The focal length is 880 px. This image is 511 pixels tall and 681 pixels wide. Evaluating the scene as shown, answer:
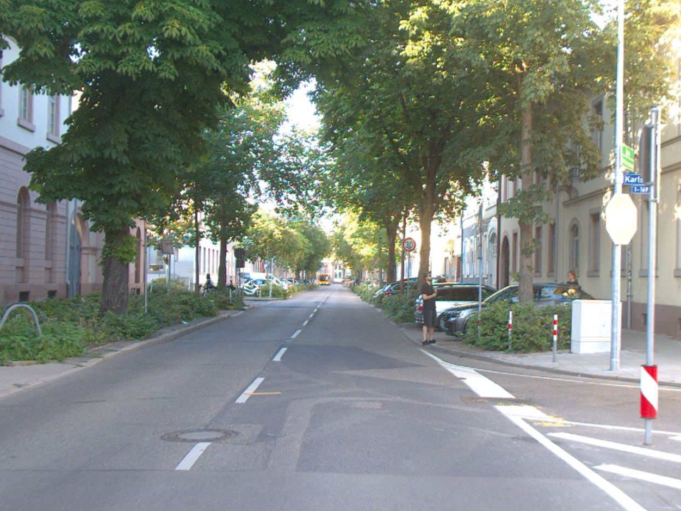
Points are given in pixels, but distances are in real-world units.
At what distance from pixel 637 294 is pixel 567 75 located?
779 centimetres

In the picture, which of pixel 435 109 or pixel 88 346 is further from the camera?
pixel 435 109

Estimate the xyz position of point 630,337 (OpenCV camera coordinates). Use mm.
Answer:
(7508, 2015, 22511)

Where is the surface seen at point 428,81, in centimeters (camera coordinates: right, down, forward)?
(246, -461, 2447)

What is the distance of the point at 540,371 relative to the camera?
1681 centimetres

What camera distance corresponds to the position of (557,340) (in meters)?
19.3

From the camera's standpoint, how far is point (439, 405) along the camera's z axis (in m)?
11.3

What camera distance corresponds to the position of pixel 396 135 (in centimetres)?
3345

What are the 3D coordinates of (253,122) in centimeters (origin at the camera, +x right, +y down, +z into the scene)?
(-425, -618, 4292)

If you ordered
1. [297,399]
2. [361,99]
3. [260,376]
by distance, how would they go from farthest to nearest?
[361,99] > [260,376] > [297,399]

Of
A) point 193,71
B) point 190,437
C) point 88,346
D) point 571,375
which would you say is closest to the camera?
point 190,437

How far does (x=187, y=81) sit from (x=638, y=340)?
12493mm

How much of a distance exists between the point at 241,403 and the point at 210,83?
1193 cm

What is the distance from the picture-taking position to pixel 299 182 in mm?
44318

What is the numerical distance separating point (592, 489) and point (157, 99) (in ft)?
52.8

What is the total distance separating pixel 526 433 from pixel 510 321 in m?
10.2

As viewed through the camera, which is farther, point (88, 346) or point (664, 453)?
point (88, 346)

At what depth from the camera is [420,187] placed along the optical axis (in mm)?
37160

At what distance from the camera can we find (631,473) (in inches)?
285

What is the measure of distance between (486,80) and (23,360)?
38.5 ft

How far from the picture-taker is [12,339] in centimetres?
1577

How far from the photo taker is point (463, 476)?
693cm

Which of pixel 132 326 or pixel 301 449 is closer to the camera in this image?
pixel 301 449
